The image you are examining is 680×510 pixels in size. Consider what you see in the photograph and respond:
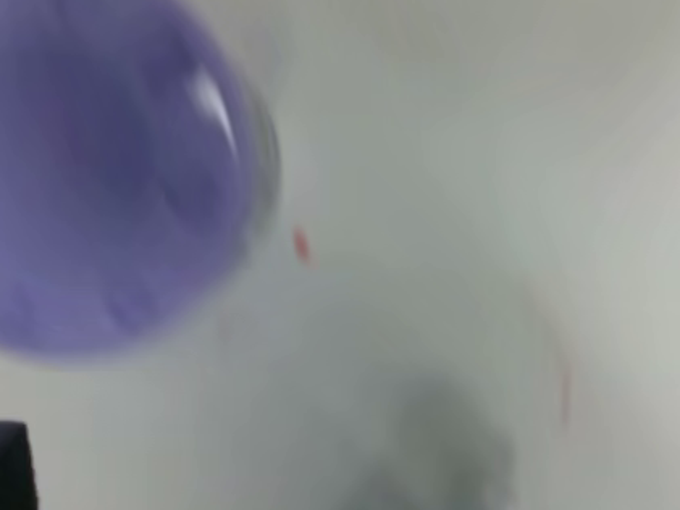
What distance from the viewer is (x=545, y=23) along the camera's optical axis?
9.18 inches

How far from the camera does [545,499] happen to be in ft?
0.79

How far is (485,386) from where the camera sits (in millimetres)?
242

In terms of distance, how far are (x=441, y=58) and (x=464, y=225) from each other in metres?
0.04

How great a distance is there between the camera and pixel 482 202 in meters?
0.24

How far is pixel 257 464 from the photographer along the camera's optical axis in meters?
0.26

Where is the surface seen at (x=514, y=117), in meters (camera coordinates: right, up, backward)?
(0.042, 0.033, -0.235)

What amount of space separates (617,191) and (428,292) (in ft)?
0.17

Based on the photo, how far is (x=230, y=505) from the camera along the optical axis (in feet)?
0.84

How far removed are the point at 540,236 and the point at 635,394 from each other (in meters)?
0.04

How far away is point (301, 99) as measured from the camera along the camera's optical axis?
0.24 meters

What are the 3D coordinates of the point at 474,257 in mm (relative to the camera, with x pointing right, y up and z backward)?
(33, -1, -241)

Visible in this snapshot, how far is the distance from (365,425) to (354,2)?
0.349 feet

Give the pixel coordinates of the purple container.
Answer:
(57, 147)

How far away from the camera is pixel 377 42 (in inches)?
9.43
